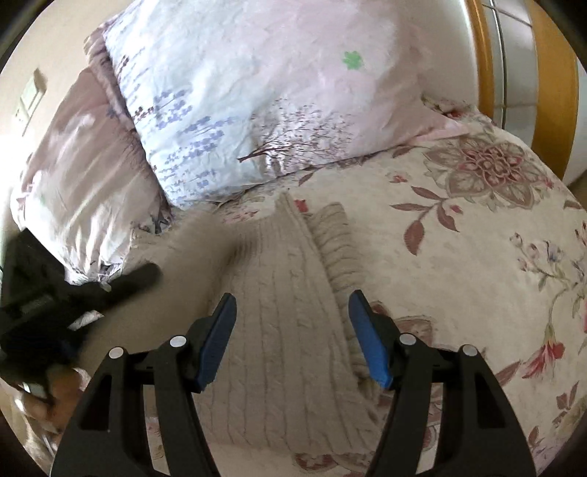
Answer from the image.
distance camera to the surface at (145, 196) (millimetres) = 288
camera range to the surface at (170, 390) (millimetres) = 48
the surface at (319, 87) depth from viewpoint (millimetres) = 199
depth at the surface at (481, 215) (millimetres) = 163
